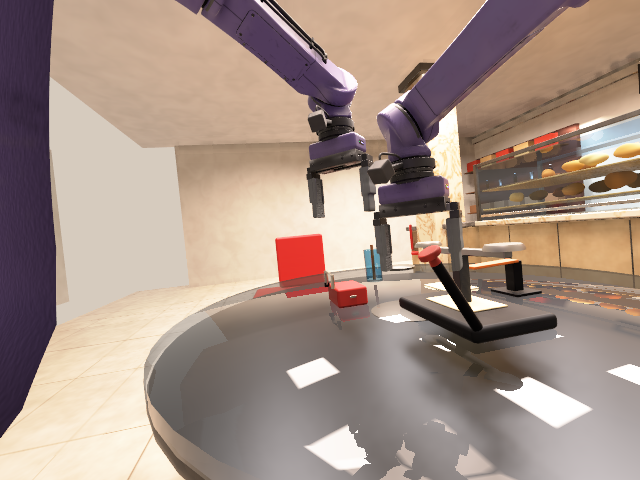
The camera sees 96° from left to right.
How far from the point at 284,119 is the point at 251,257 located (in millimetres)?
3238

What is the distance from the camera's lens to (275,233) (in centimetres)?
710.9

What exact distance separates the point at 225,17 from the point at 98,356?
3.440 meters

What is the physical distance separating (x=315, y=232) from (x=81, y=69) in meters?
5.079

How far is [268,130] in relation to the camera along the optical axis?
6.248 metres

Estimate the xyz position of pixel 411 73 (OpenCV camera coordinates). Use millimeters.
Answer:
(1395, -2539, 4390)

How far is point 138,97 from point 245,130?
6.908ft

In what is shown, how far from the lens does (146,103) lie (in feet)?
15.057

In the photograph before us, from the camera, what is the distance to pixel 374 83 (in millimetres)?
4648

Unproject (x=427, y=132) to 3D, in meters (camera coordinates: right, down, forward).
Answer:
(0.152, -0.152, 0.407)

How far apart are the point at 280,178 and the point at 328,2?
4.432 meters

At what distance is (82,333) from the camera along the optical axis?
3659mm

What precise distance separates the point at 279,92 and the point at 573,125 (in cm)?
558.5

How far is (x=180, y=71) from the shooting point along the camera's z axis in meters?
3.833

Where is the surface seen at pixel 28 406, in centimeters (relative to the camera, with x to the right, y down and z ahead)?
(-198.3, 113.3, 195.9)

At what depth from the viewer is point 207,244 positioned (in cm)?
678.7

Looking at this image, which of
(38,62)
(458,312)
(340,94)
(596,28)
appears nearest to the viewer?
(38,62)

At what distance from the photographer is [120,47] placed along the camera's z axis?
327.5cm

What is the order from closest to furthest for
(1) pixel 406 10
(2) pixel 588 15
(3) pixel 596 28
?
(1) pixel 406 10 → (2) pixel 588 15 → (3) pixel 596 28

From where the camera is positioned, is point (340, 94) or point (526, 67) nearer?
point (340, 94)

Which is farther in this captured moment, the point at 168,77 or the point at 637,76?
the point at 637,76

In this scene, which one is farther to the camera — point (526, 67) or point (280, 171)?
point (280, 171)

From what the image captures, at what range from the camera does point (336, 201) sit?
24.353ft
